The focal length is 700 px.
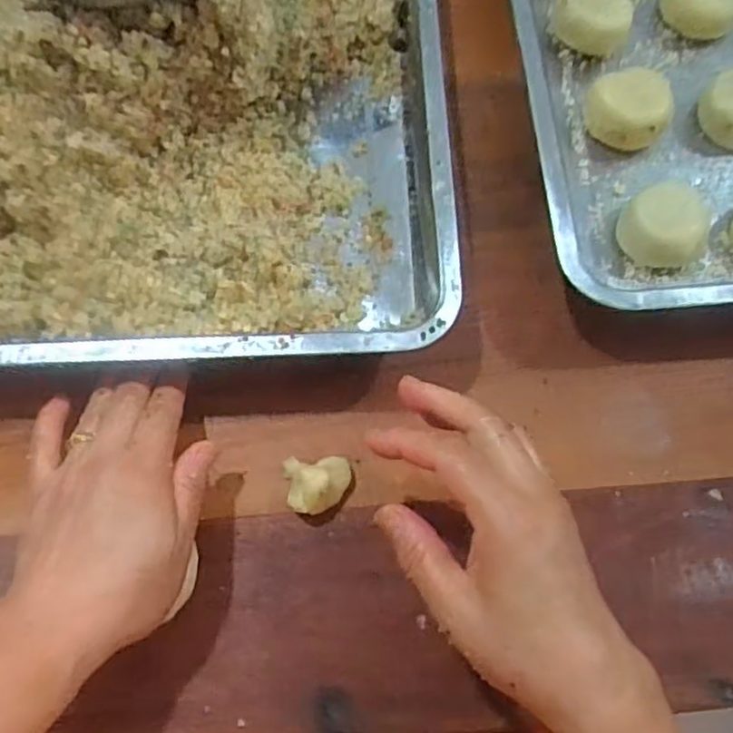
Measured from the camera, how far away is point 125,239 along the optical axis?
434 millimetres

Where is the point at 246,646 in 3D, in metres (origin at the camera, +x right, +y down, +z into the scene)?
(-0.064, 0.150, 0.376)

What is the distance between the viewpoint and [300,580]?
0.391m

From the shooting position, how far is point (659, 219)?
17.02 inches

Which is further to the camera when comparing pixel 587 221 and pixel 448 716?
pixel 587 221

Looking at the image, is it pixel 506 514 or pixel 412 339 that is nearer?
pixel 506 514

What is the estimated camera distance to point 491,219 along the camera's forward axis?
18.19 inches

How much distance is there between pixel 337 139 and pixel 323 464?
0.741ft

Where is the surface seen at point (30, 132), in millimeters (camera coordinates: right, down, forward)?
(-198, -138, 414)

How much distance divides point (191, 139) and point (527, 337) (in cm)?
25.2

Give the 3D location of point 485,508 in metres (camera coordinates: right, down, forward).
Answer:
(0.050, 0.060, 0.296)

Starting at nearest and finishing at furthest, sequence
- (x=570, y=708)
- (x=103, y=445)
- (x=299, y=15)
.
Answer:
(x=570, y=708), (x=103, y=445), (x=299, y=15)

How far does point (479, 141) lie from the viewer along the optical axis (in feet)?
1.593

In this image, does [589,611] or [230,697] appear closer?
[589,611]

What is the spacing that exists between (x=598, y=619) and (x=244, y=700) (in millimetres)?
189

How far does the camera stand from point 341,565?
1.291ft

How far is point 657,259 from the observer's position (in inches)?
17.09

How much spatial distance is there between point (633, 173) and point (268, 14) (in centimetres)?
25.8

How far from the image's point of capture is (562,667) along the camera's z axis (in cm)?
28.1

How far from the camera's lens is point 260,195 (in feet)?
1.478

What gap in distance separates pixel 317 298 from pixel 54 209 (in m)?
0.169

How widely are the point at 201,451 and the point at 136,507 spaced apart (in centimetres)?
4.8

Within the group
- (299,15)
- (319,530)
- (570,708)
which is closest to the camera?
(570,708)
